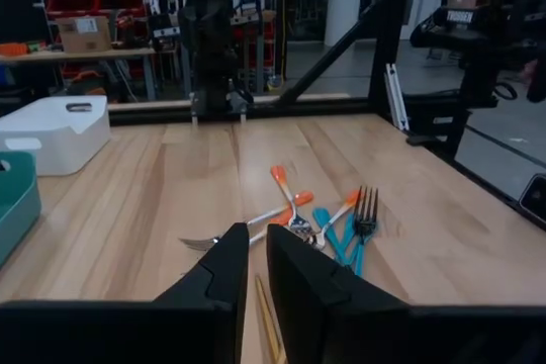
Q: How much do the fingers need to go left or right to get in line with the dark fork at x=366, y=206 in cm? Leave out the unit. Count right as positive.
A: 16.0
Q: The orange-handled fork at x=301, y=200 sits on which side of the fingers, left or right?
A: right
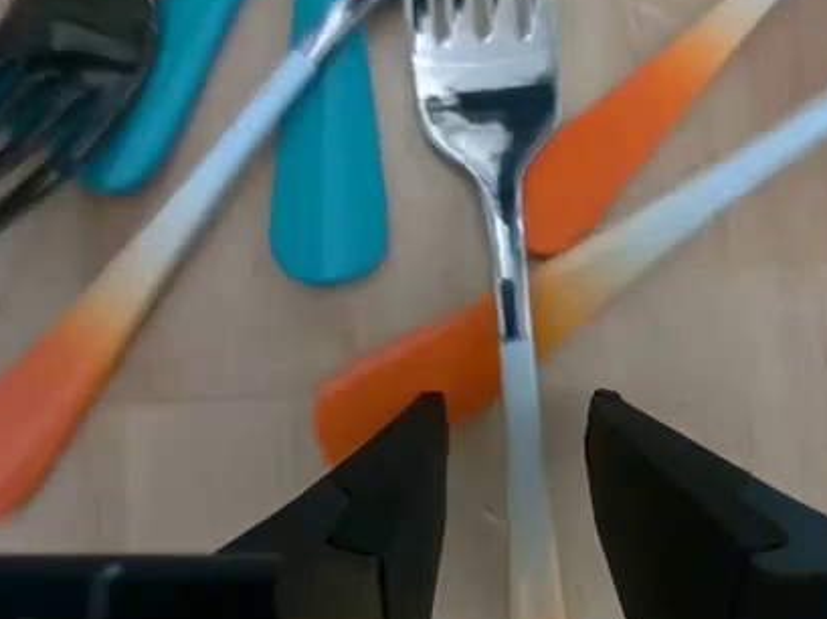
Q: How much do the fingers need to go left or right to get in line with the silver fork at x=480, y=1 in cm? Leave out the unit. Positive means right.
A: -0.7
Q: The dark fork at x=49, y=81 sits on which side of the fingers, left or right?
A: left
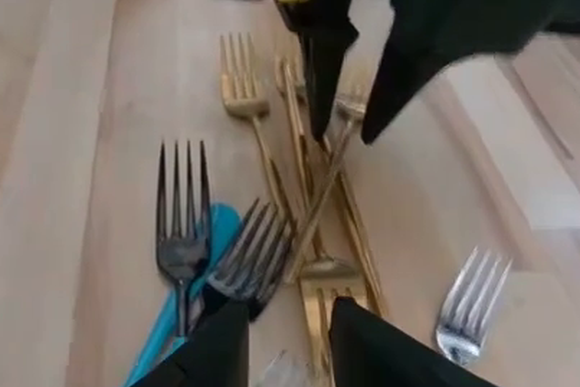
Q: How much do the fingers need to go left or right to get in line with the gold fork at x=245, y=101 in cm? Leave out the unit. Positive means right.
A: -1.4
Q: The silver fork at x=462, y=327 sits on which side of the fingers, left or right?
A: right
